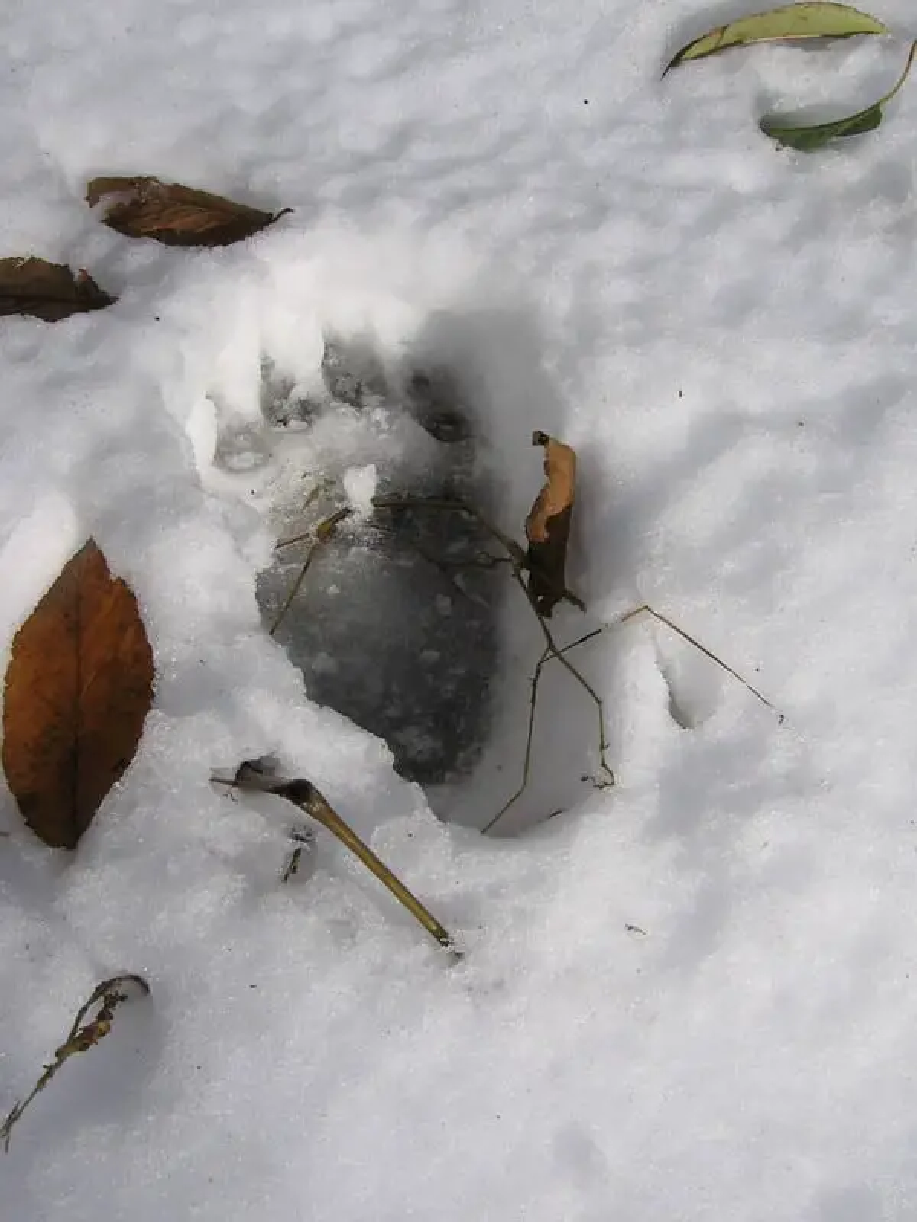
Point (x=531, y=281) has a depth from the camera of 644 millimeters.
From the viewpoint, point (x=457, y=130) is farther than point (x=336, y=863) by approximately 104 millimeters.
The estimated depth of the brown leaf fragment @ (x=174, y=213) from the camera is 648 millimeters.
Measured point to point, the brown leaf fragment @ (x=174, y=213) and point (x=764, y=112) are 233 millimeters apart.
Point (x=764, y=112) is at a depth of 677 millimeters.
